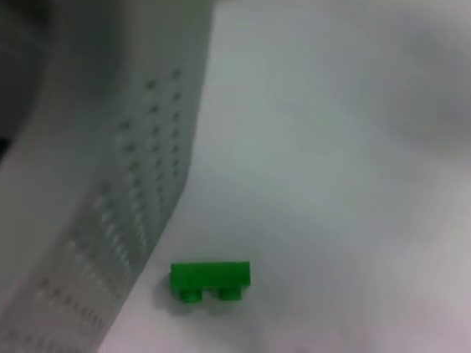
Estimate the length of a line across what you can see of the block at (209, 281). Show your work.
Actual span ≈ 3.1 cm
Edge pixels: (170, 282), (250, 281)
Span in the image = √((250 − 170)² + (282 − 281)²) = 80 px
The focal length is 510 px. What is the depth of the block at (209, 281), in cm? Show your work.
Distance = focal length × actual span ÷ span in the image = 510 × 3.1 ÷ 80 = 19.8 cm
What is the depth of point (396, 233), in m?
0.231
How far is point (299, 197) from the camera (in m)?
0.233
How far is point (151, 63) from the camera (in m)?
0.091
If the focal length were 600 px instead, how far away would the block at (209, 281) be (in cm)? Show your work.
Distance = focal length × actual span ÷ span in the image = 600 × 3.1 ÷ 80 = 23.2 cm
